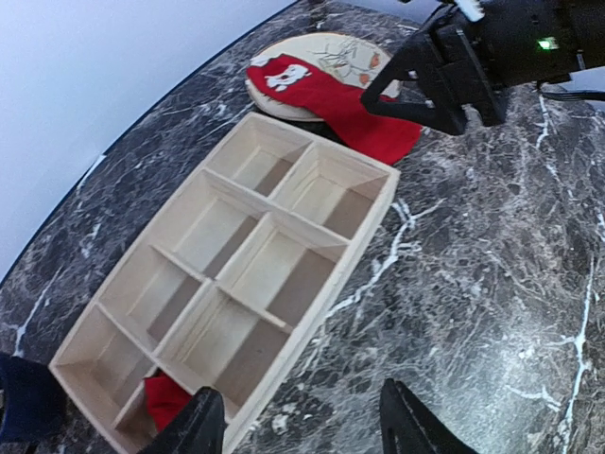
range to the rolled sock at column 165, row 397 - 201 mm
spatial distance the spot at column 84, row 381 to the rolled sock at column 165, row 397 - 94 mm
closest between the spot at column 517, row 198 and the spot at column 130, row 403 - The spot at column 130, row 403
the spot at column 327, row 25 camera depth - 483 mm
farther-by the spot at column 508, row 191 vs the spot at column 343, row 267 - 75 mm
